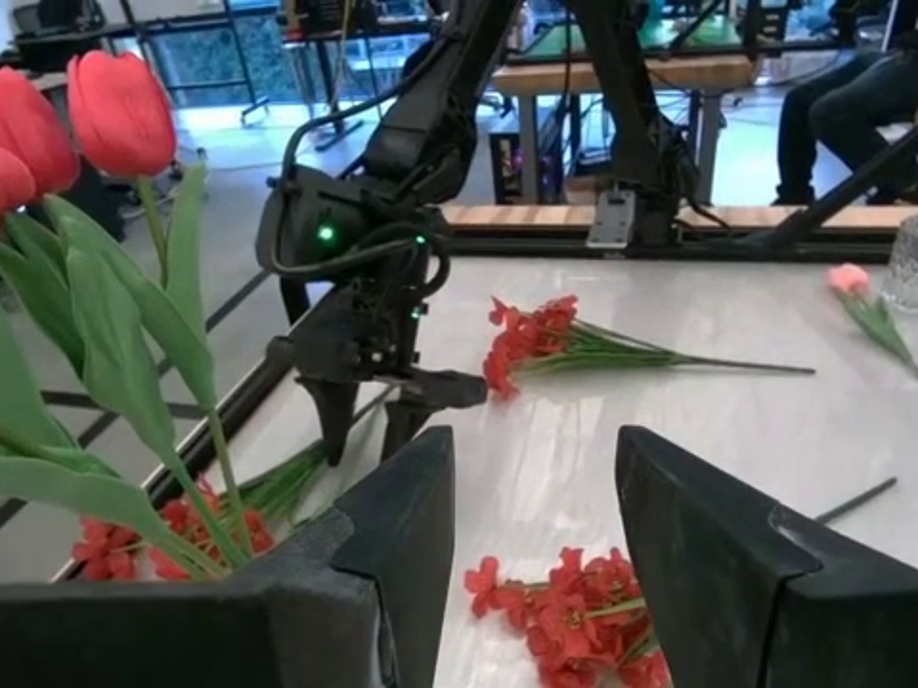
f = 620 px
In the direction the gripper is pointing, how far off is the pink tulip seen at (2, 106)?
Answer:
Roughly 13.0 centimetres ahead of the tips.
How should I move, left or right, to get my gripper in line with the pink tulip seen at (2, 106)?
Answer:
Going by the photo, left.
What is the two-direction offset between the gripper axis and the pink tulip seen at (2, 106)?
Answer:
Go 17.5 centimetres left and 6.2 centimetres up.
